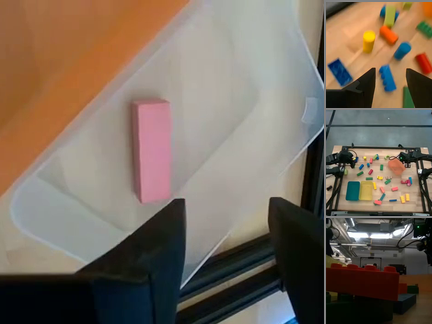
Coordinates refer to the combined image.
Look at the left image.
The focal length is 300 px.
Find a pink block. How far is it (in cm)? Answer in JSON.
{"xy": [152, 149], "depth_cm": 21.6}
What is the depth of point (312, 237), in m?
0.07
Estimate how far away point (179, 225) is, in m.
0.09
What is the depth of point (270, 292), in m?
0.35
